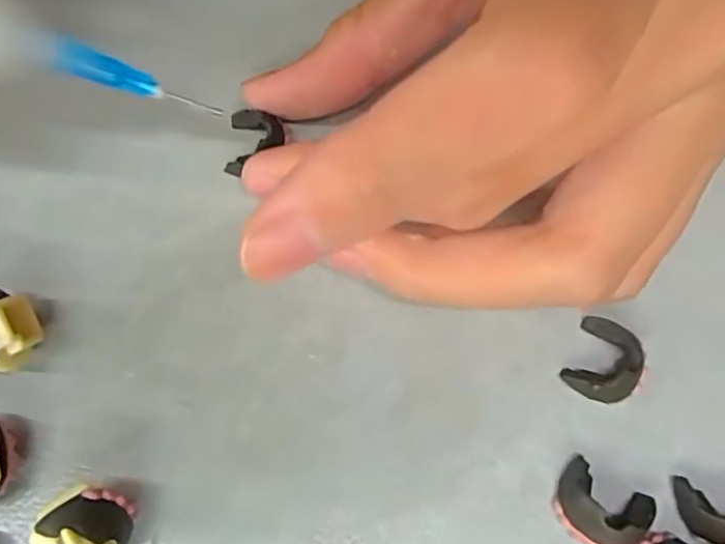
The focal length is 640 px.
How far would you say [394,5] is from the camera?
12.9 centimetres

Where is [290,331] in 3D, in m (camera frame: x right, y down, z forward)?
(-0.015, 0.012, 0.131)

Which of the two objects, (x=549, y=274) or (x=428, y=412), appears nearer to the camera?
(x=549, y=274)

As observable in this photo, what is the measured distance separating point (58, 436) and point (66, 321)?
23 mm

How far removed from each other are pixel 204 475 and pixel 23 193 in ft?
0.244

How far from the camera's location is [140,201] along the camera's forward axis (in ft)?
0.447

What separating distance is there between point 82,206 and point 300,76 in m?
0.056

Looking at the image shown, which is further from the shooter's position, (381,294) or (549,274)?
(381,294)

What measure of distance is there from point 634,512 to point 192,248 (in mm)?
98

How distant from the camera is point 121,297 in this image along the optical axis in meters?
0.130

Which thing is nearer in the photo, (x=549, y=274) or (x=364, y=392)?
(x=549, y=274)

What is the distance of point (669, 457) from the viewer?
0.131 meters

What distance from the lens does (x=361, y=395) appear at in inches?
5.07

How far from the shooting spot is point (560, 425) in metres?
0.131

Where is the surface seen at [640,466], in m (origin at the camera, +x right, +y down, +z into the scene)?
(0.052, 0.037, 0.130)

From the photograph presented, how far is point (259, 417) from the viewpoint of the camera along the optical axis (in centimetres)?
12.5

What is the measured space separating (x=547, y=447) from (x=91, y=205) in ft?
0.349

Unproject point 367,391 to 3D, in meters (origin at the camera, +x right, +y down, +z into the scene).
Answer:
(0.000, 0.024, 0.129)

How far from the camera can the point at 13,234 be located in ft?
0.428

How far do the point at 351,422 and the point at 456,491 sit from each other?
0.075 ft

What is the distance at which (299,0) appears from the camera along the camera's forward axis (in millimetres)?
158
